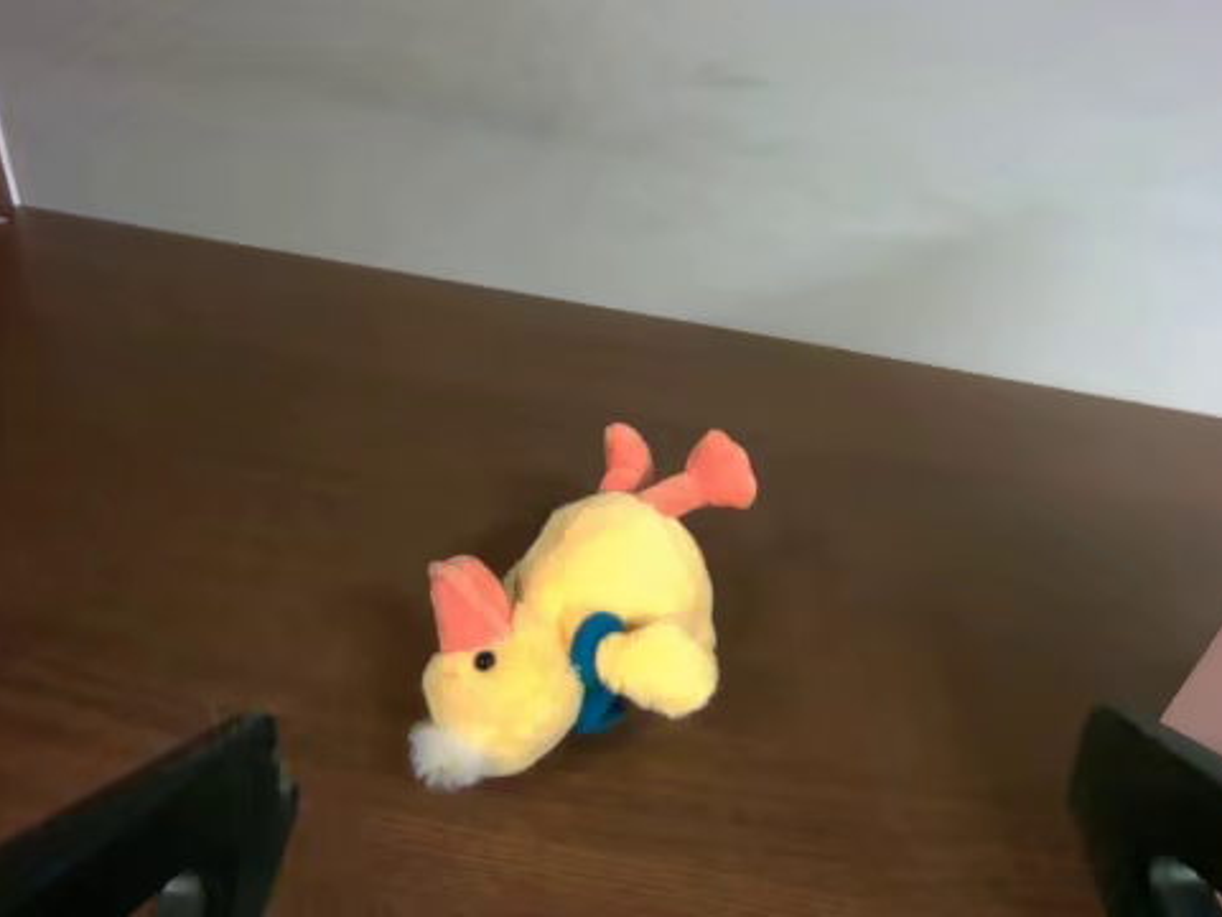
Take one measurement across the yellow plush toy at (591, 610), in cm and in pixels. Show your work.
Physical span ≈ 9.5 cm
Edge pixels: (431, 591), (711, 625)
Apparent span = √((711 - 431)² + (625 - 591)²) = 282 px
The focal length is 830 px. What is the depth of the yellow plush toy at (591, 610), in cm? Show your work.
Distance = focal length × physical span / apparent span = 830 × 9.5 / 282 = 28.0 cm
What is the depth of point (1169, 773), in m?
0.078
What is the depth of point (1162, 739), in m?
0.081
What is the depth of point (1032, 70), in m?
0.512
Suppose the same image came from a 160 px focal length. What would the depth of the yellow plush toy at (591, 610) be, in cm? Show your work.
Distance = focal length × physical span / apparent span = 160 × 9.5 / 282 = 5.4 cm
